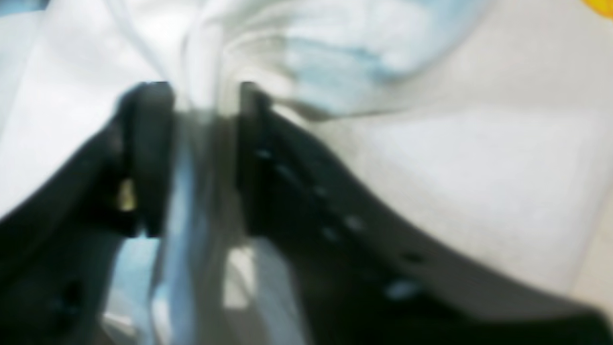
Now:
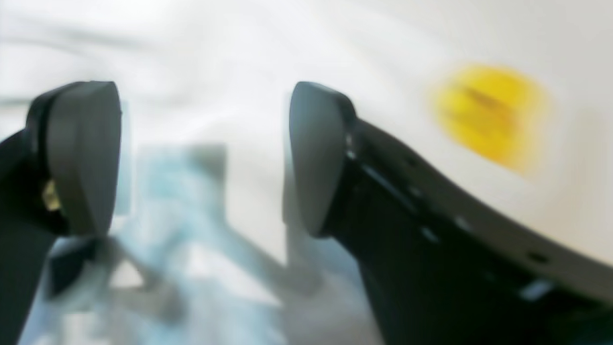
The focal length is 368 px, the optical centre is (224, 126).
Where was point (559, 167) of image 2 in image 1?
out of view
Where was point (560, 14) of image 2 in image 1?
out of view
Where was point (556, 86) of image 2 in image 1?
out of view
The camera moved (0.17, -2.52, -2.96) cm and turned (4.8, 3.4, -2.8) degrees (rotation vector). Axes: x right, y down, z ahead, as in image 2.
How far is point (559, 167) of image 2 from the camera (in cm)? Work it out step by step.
Match in image 1: out of view, so can't triangulate
Depth ≈ 15.7 cm
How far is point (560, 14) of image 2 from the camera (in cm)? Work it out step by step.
Match in image 1: out of view, so can't triangulate
Depth ≈ 15.6 cm
